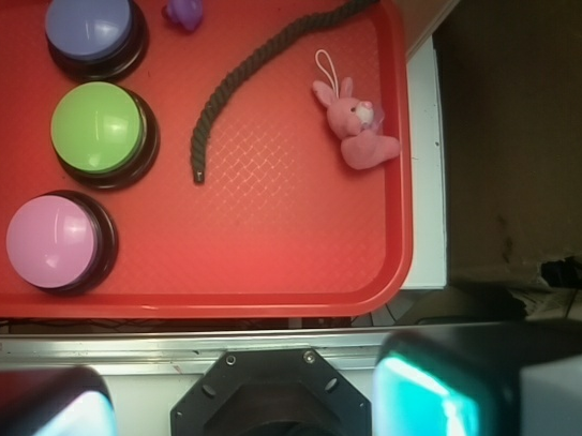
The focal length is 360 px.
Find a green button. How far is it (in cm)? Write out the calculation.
Location: (97, 120)
Edge pixels: (96, 83), (96, 174)
Size in pixels = 174 - 83 = 91 px
Physical size ≈ 7.0 cm
Distance = focal length * physical size / size in pixels = 360 * 7.0 / 91 = 27.7 cm
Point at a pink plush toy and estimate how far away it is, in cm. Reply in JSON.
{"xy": [354, 118], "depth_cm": 27.4}
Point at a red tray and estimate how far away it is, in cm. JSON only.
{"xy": [287, 232], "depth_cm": 30.1}
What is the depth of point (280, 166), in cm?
30.2
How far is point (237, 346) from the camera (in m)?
0.288
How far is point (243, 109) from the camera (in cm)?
30.3
